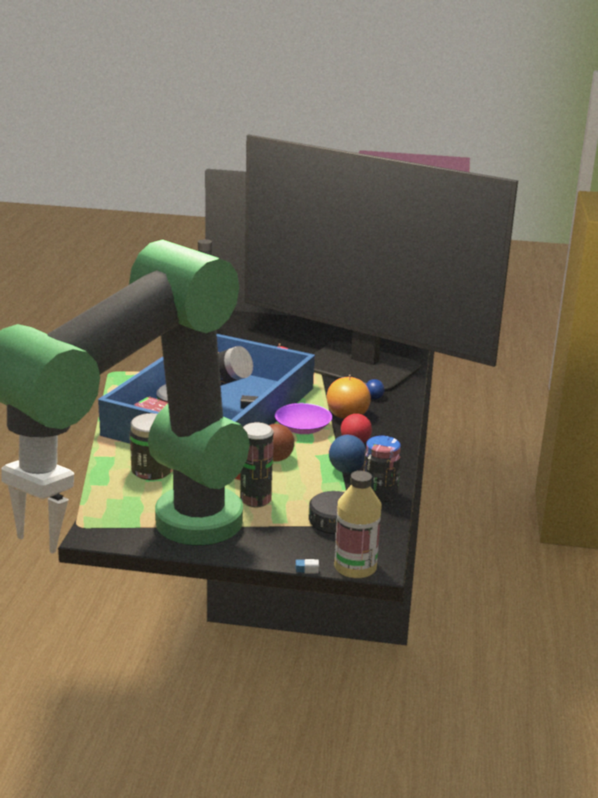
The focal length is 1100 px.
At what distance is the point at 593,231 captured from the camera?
118.44 inches

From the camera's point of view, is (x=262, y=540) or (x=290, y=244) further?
(x=290, y=244)

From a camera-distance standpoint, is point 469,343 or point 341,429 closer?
point 341,429

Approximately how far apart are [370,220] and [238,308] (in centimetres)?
52.8

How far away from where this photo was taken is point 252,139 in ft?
7.499

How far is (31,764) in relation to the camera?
8.292 feet

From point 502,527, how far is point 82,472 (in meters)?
1.422

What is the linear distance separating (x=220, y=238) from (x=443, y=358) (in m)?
2.355

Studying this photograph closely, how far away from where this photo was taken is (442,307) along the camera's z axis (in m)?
2.184

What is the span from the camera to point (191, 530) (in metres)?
1.689

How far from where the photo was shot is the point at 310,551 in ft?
5.585

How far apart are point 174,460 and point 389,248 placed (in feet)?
2.485

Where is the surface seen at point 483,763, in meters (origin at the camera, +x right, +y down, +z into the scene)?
(0.432, 0.854, 2.579)

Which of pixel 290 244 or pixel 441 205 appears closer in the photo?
pixel 441 205

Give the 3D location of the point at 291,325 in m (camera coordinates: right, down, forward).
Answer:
(-0.017, -0.171, 2.553)

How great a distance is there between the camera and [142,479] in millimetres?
1884

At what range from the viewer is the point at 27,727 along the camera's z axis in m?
2.637

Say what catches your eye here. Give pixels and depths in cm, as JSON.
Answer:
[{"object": "bowl", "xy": [304, 418], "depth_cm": 210.5}, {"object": "plug", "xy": [307, 566], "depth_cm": 163.9}]
